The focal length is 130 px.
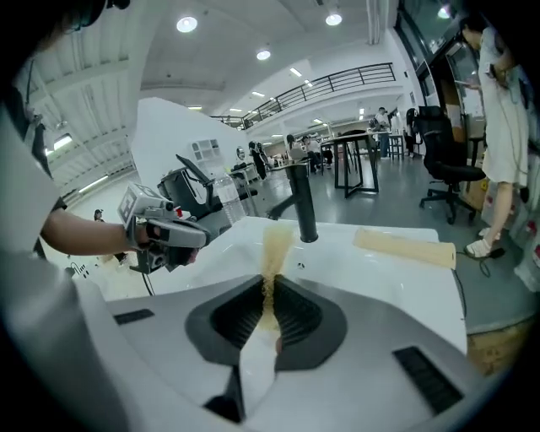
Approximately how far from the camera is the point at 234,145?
14.773 feet

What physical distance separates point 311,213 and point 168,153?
3531mm

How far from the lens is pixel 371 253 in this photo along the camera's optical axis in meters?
0.204

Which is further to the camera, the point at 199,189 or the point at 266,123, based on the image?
the point at 266,123

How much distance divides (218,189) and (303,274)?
337mm

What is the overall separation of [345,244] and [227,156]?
4744 millimetres

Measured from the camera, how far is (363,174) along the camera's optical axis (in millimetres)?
2053

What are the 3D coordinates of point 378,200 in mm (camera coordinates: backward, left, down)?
(-1276, -1317, -145)

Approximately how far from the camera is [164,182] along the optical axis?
2.050m

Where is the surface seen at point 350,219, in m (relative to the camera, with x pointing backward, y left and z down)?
(-1.159, -0.807, 0.077)

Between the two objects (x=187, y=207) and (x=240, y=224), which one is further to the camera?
(x=187, y=207)

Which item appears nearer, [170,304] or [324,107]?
[170,304]

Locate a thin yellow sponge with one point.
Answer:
[276,244]

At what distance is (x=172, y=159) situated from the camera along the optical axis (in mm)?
2462

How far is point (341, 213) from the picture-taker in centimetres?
130.9

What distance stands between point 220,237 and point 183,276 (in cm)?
17.5

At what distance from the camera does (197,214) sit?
7.498 ft

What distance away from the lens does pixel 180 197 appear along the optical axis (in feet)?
6.812
